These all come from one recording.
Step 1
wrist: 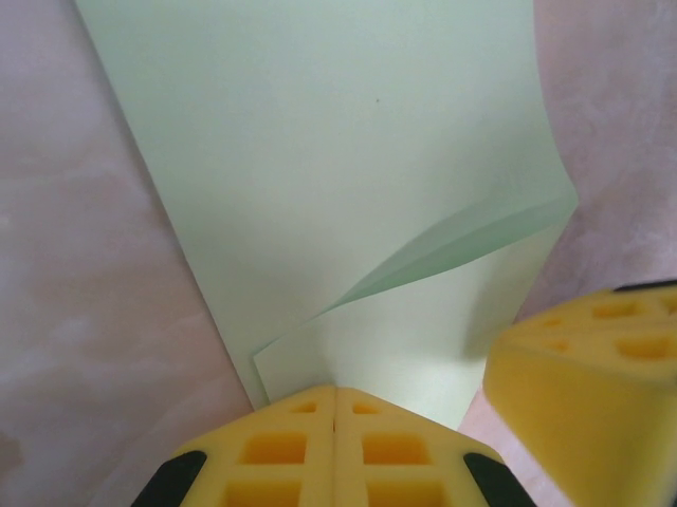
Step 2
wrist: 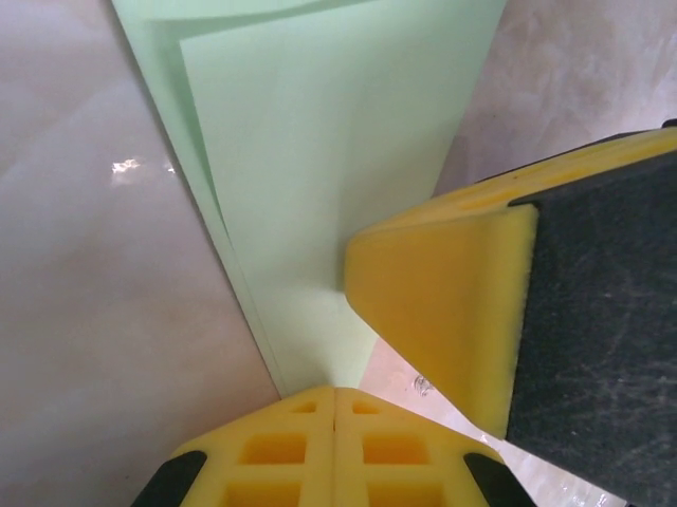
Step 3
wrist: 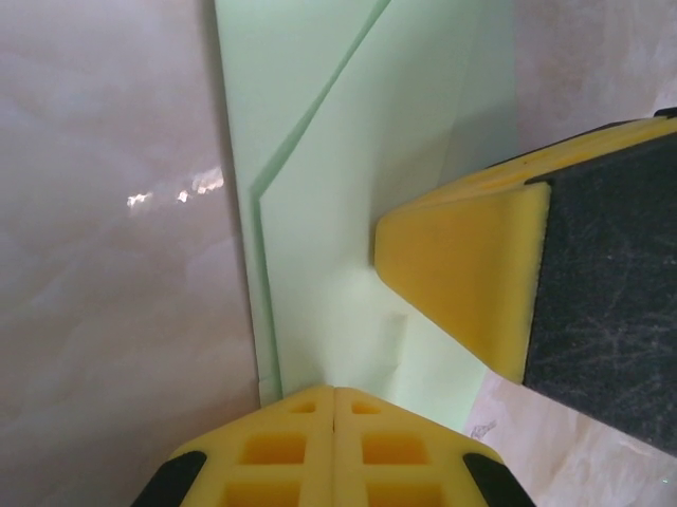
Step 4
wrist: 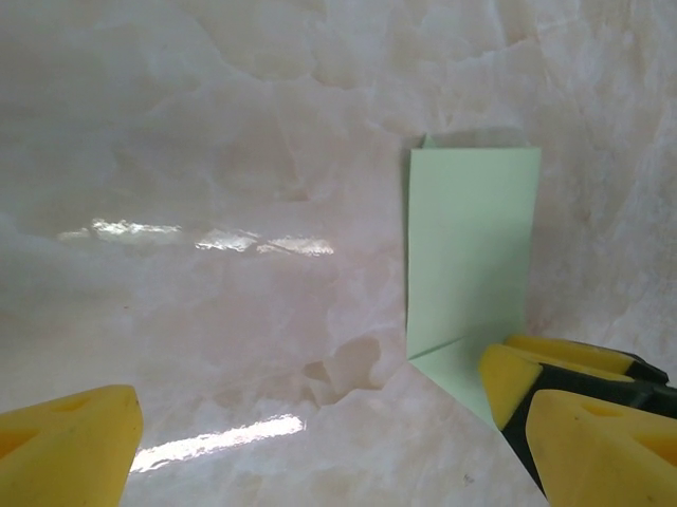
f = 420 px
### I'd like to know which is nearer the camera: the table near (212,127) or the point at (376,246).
table near (212,127)

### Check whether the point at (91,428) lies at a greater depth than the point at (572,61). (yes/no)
no

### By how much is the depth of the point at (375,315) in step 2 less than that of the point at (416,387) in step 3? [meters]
0.033

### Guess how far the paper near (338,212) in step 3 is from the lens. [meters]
0.092

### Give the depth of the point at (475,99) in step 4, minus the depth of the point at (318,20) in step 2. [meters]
0.127

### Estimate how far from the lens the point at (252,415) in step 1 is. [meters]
0.077

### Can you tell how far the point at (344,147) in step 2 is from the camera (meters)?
0.084

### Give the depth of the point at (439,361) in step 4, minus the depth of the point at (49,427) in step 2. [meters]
0.152

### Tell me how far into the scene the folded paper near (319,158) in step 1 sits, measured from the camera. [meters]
0.081

